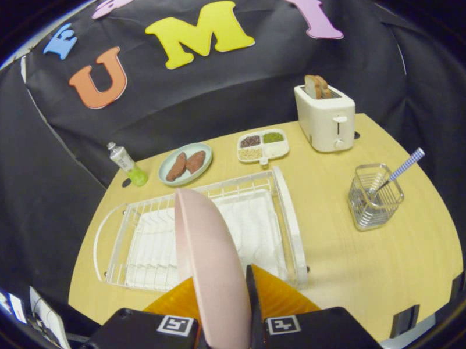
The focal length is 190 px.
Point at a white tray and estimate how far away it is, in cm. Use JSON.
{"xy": [263, 146], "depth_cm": 58.4}
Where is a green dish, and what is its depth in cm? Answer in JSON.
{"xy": [185, 164], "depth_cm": 63.2}
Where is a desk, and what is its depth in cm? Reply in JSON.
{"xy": [368, 265], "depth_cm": 25.9}
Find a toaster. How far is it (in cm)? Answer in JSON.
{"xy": [325, 118], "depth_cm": 39.2}
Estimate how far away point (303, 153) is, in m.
0.523
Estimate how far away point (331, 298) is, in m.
0.247
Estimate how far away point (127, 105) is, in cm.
59.7
